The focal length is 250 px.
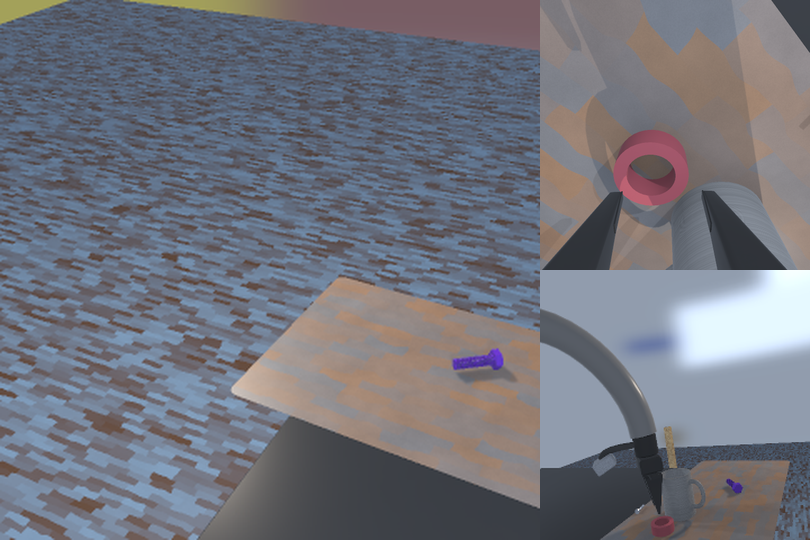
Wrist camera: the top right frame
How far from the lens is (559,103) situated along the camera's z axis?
15.6 centimetres

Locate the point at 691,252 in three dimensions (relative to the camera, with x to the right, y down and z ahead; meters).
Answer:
(0.009, 0.068, 0.143)

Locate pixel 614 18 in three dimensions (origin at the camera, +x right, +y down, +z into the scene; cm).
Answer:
(-3.4, -6.6, 13.6)

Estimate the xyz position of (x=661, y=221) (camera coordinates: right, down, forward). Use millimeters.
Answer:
(-11, 70, 201)

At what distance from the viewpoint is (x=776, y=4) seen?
0.138 metres

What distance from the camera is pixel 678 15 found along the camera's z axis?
13.7cm

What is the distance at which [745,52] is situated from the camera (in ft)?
0.484

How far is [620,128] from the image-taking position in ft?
0.540

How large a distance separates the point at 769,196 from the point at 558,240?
0.586 ft

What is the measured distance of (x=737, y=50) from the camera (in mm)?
147

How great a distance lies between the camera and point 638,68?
148 millimetres

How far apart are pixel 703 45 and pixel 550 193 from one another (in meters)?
0.155

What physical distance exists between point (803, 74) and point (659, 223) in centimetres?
15.1

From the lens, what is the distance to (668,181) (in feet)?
0.567

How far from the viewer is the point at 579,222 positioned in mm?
198

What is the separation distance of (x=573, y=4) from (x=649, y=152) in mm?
94
